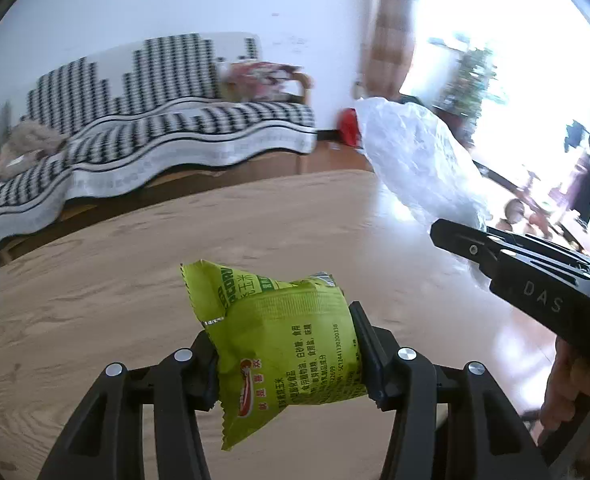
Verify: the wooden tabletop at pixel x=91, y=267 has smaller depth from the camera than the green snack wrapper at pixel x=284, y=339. Nope.
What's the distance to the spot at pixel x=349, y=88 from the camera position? Roughly 1.997 m.
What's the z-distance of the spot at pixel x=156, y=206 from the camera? Roughly 0.432 m.
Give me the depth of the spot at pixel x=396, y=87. Roughly 1.881 m.
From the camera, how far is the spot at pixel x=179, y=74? Roughly 1.031 m.
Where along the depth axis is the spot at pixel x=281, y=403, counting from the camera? Roughly 0.071 m.
